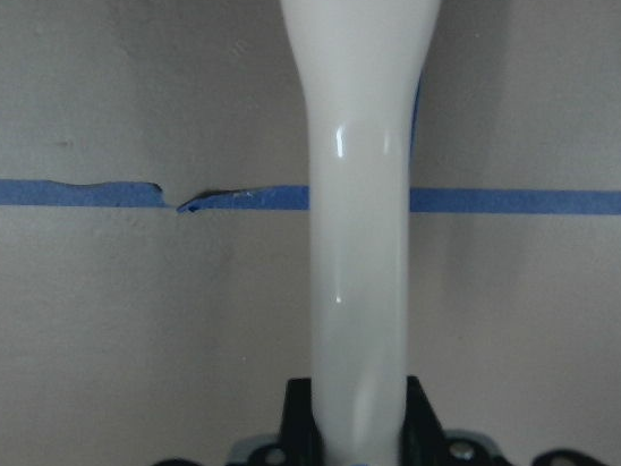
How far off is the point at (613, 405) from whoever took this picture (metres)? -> Roughly 0.250 metres from the viewpoint.
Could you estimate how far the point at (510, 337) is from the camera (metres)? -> It's 0.227 metres away.
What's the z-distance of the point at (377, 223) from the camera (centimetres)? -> 12.4 centimetres or so.
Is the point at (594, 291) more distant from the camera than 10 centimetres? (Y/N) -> Y
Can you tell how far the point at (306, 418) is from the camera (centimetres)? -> Depth: 13.4 centimetres.
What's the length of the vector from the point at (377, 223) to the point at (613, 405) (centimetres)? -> ~19.7 centimetres
